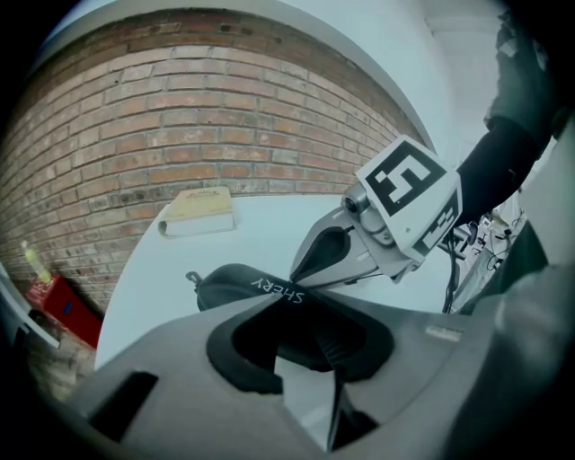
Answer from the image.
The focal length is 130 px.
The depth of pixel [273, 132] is 431 mm.
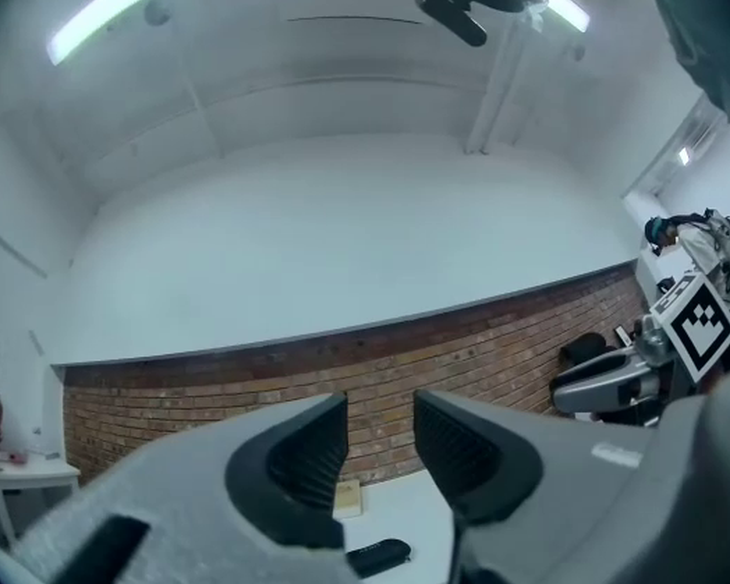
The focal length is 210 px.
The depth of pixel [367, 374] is 925 mm.
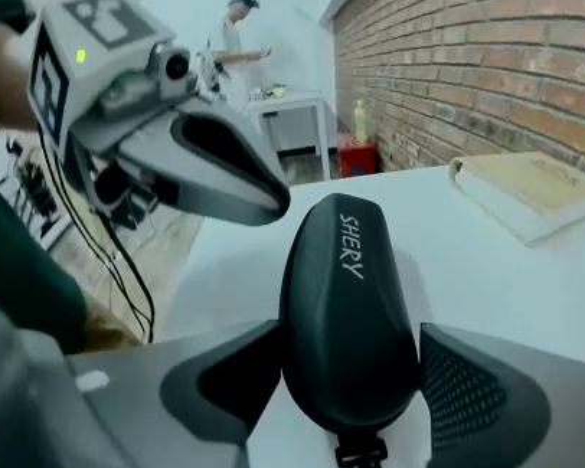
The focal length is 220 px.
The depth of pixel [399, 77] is 705 mm.
